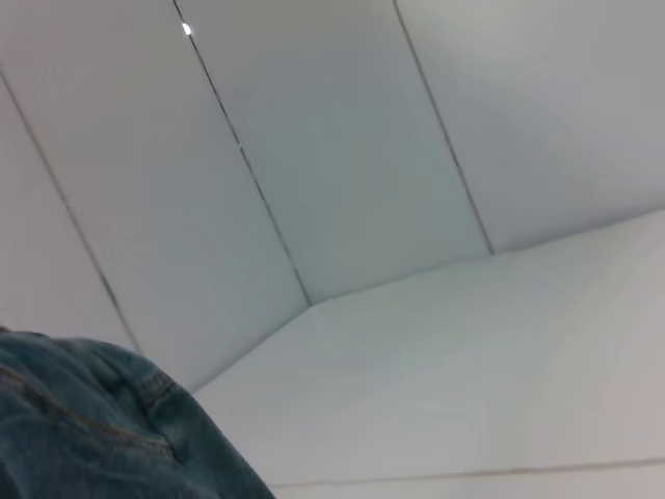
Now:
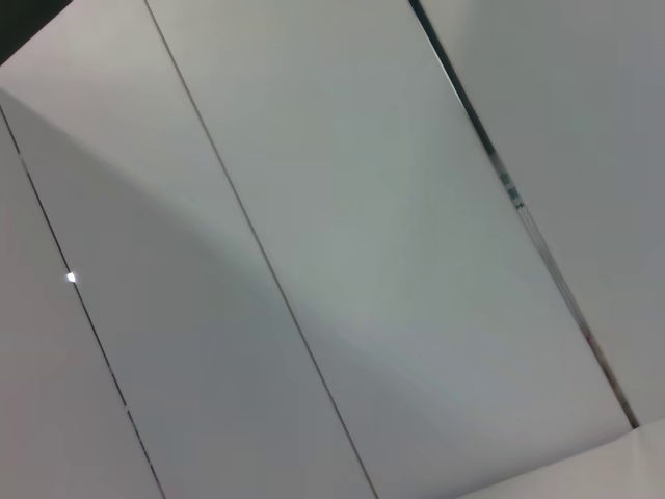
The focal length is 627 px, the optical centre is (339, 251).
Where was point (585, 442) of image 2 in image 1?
out of view
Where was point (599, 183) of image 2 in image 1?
out of view
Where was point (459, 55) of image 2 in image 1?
out of view
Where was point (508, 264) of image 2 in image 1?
out of view
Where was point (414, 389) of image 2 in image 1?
[540, 119]
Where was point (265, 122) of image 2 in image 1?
out of view
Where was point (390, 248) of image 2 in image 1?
out of view
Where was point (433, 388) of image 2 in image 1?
[563, 118]
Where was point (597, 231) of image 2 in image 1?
out of view
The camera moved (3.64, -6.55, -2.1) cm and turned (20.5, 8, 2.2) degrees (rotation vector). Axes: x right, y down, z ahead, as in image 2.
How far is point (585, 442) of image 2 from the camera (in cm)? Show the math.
Match in image 1: out of view, so can't triangulate
Depth by eye ≈ 79.1 cm
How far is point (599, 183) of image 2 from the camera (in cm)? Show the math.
Match in image 1: out of view, so can't triangulate
Depth by eye ≈ 73.9 cm
